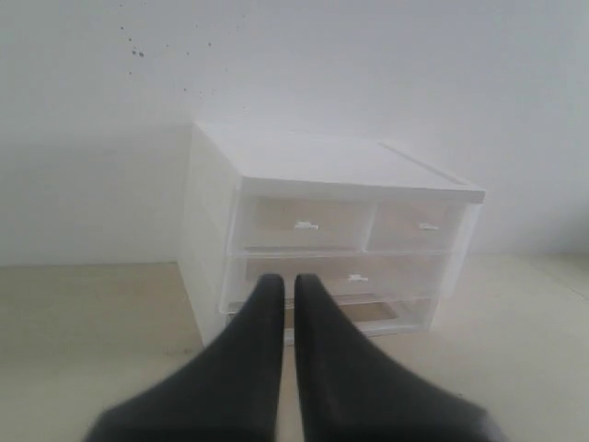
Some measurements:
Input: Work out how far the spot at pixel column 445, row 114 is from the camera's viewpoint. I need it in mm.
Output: 806 mm.
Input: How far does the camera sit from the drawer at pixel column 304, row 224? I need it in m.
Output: 0.530 m.
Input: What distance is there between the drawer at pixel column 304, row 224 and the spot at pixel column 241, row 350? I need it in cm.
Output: 45.4 cm.
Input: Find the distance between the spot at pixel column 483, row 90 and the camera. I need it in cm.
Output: 81.5 cm.
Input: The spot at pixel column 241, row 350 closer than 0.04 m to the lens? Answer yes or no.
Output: No.
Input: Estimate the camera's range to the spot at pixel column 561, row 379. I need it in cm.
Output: 61.7 cm.
